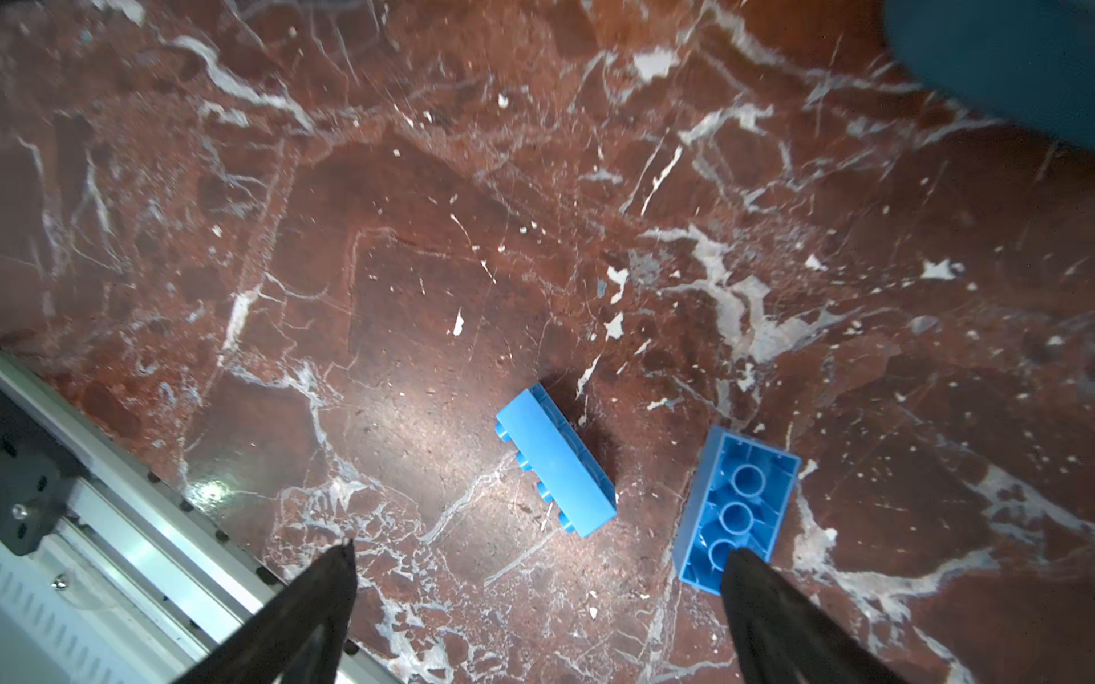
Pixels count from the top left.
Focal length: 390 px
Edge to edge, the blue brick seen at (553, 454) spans 2.4 centimeters.
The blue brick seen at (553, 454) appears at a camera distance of 17.0 centimeters.
